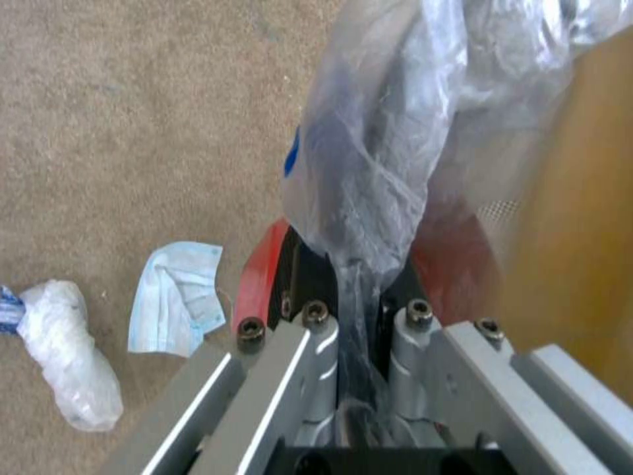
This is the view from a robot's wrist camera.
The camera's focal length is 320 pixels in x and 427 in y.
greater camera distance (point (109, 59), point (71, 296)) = Point (109, 59).
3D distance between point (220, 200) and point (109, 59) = 20 cm.
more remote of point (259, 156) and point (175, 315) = Point (259, 156).
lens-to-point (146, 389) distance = 39 cm.
